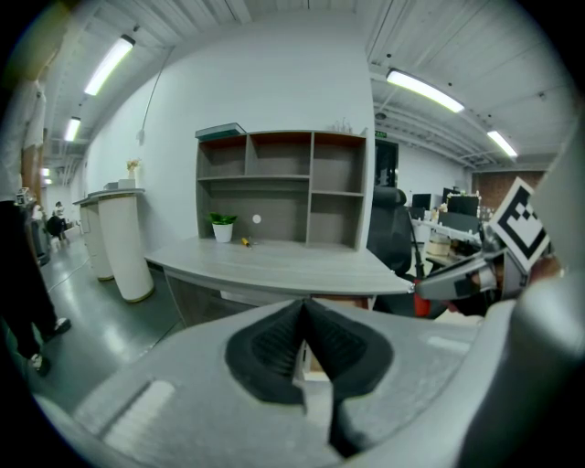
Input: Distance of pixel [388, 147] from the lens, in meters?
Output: It's roughly 2.814 m from the lens.
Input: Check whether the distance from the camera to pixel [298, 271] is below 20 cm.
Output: No
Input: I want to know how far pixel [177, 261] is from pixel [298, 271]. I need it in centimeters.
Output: Best guess: 45.2 cm.
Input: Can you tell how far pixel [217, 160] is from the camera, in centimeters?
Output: 70.9 cm.
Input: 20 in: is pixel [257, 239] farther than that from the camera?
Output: Yes
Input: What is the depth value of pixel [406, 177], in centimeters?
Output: It's about 273.1 cm away.
